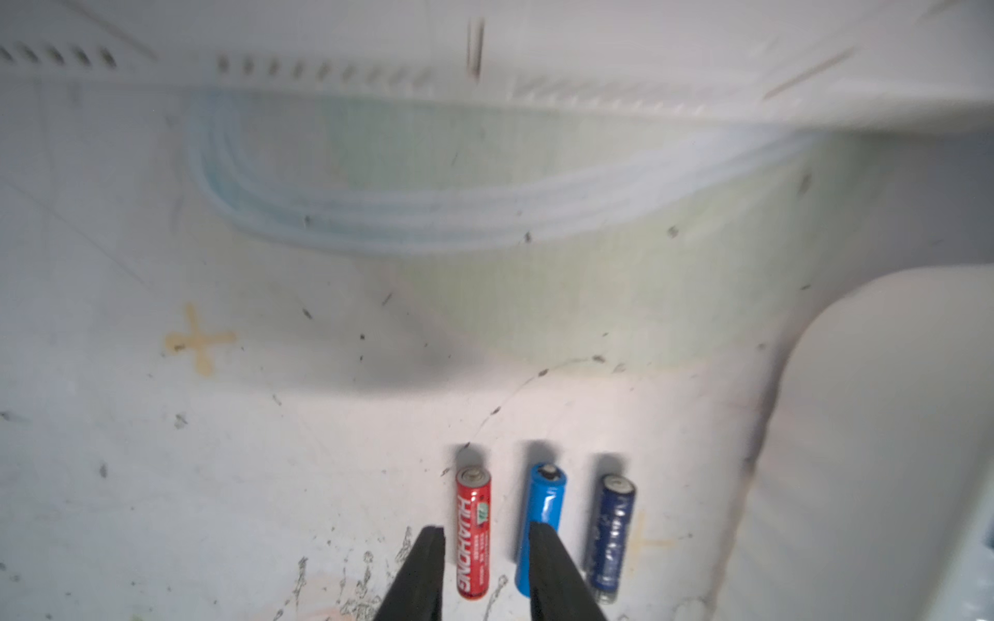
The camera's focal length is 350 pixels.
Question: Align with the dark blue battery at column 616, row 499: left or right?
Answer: Right

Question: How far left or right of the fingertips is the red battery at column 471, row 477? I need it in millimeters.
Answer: Left: 6 millimetres

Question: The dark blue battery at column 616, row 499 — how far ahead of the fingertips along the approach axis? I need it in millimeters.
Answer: 28 millimetres

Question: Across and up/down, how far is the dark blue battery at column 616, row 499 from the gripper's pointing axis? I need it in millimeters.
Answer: Right: 48 millimetres; down: 25 millimetres

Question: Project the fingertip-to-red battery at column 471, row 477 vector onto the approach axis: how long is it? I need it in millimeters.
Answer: 31 millimetres

